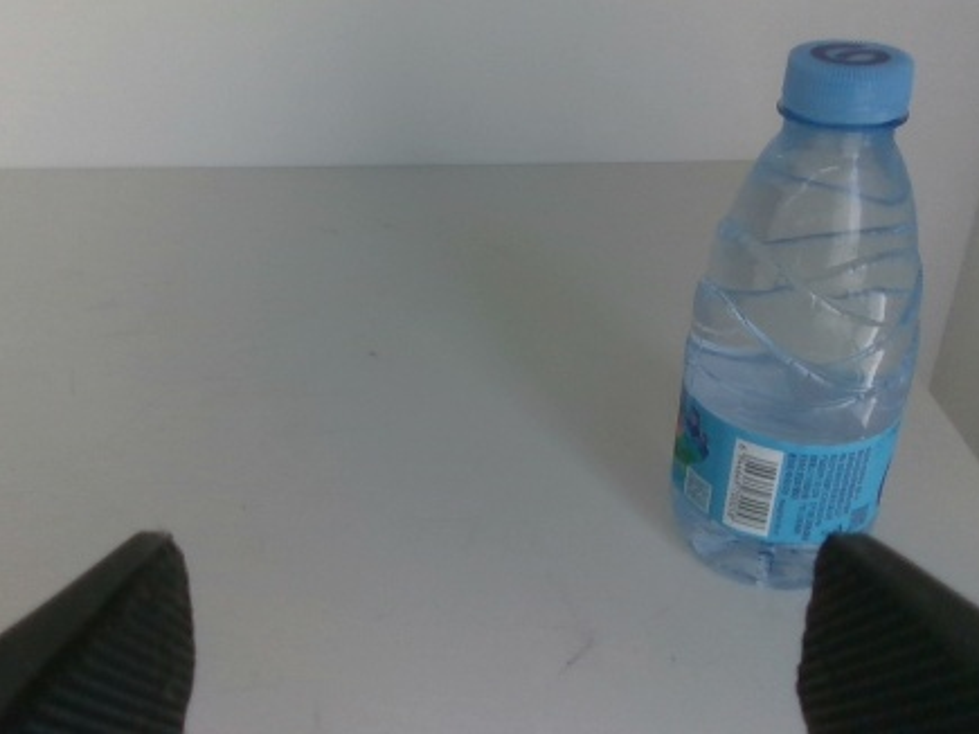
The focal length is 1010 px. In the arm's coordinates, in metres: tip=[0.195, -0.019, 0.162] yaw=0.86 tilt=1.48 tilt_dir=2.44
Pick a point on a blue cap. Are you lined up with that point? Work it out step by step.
Blue cap: pixel (847, 77)
Spot straight below the gripper: below the image
Offset right in the image ≈ 0.090 m
Offset up in the image ≈ 0.157 m
Image right, in the arm's axes = (cos(yaw), sin(yaw)) = (cos(0.86), sin(0.86)) = (0.652, 0.758)
Image up, in the arm's axes = (-sin(yaw), cos(yaw)) = (-0.758, 0.652)
Move = offset right × image right + offset up × image up = 0.090 × (0.652, 0.758) + 0.157 × (-0.758, 0.652) = (-0.060, 0.171) m
New position = tip + move = (0.195, -0.019) + (-0.060, 0.171) = (0.135, 0.152) m
Length of the move = √((-0.060)² + 0.171²) = 0.181 m
Lined up (within 0.02 m)? 0.181 ≥ 0.02, so no
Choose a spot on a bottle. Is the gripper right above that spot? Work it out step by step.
Bottle: pixel (802, 343)
Spot straight below the gripper: below the image
Offset right in the image ≈ 0.087 m
Offset up in the image ≈ 0.154 m
Image right, in the arm's axes = (cos(yaw), sin(yaw)) = (cos(0.86), sin(0.86)) = (0.652, 0.758)
Image up, in the arm's axes = (-sin(yaw), cos(yaw)) = (-0.758, 0.652)
Move = offset right × image right + offset up × image up = 0.087 × (0.652, 0.758) + 0.154 × (-0.758, 0.652) = (-0.060, 0.166) m
New position = tip + move = (0.195, -0.019) + (-0.060, 0.166) = (0.135, 0.147) m
Length of the move = √((-0.060)² + 0.166²) = 0.177 m
Lined up (within 0.02 m)? 0.177 ≥ 0.02, so no
